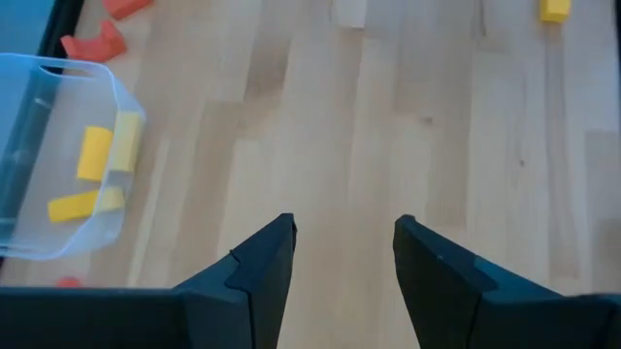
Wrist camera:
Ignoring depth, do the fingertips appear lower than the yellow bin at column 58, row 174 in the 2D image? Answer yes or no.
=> yes
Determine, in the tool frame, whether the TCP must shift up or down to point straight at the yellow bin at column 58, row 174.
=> down
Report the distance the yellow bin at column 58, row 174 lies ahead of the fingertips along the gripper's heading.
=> 10.3 inches
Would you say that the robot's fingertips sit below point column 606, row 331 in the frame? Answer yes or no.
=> no
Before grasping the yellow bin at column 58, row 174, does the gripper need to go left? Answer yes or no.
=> yes
